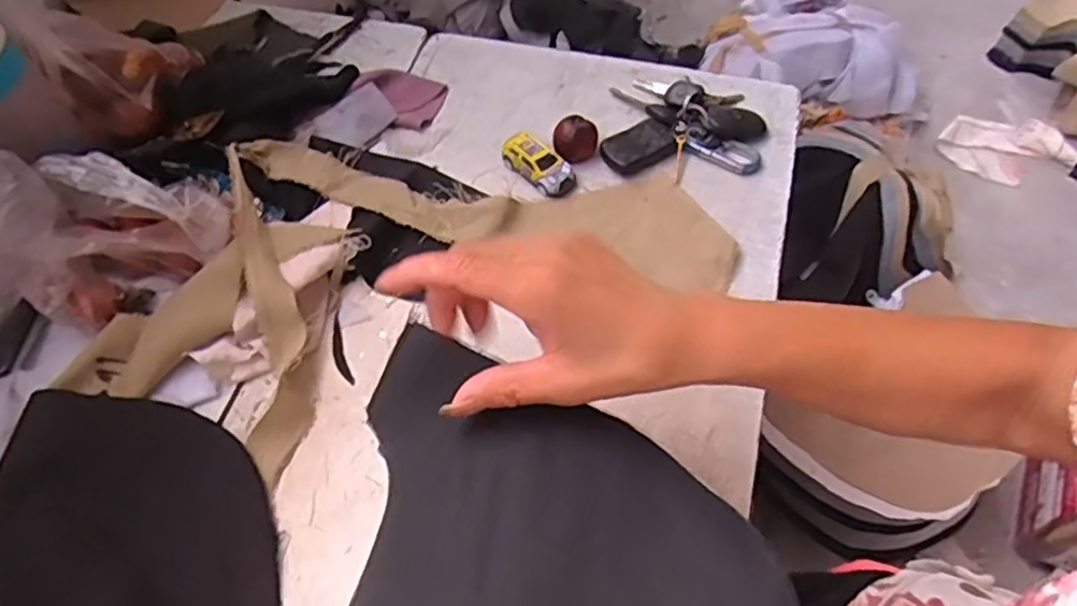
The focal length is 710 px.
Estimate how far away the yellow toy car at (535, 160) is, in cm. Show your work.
Opposite edges: (507, 139), (572, 191)
True span ≈ 6.6 cm
Apparent span = √((572 - 507)² + (191 - 139)²) = 83 px
Distance = focal length × true span / apparent span = 710 × 6.6 / 83 = 56.5 cm
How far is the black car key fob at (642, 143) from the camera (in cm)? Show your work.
Opposite edges: (605, 163), (672, 130)
True span ≈ 6.0 cm
Apparent span = √((672 - 605)² + (163 - 130)²) = 75 px
Distance = focal length × true span / apparent span = 710 × 6.0 / 75 = 56.8 cm
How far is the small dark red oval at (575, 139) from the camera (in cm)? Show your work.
Opposite edges: (575, 114), (575, 164)
True span ≈ 4.0 cm
Apparent span = 164 - 114 = 50 px
Distance = focal length × true span / apparent span = 710 × 4.0 / 50 = 56.8 cm
